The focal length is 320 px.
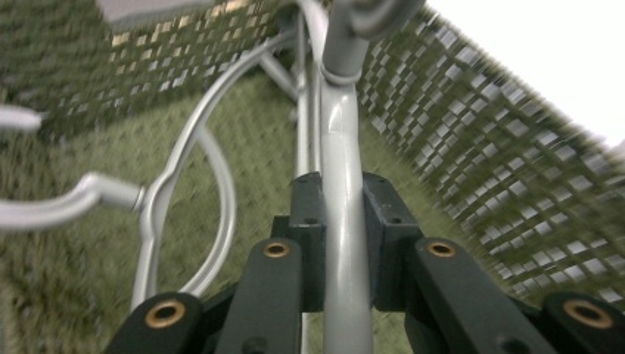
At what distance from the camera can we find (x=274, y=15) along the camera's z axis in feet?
0.93

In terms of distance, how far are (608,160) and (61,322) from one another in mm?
276

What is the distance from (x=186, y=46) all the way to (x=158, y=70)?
0.099 ft

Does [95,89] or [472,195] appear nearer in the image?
[472,195]

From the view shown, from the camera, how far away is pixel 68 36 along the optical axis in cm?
21.2

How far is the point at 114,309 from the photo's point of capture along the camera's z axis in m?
0.20

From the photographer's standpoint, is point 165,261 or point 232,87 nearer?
point 165,261

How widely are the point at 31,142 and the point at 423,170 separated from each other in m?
0.28

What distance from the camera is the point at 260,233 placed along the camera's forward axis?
0.23 m

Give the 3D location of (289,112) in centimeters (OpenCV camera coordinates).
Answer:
(-2.1, -5.7, 28.5)

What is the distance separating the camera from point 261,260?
6.8 cm

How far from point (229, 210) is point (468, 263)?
7.52 inches

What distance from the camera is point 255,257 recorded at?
0.227 feet

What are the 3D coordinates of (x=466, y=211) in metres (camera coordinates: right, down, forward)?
(0.110, 0.024, 0.227)

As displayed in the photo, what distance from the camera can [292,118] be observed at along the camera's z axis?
0.28 meters

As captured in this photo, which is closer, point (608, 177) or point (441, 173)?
point (608, 177)

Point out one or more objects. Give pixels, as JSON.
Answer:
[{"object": "grey hanger", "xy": [339, 192]}]

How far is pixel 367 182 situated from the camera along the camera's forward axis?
0.333ft
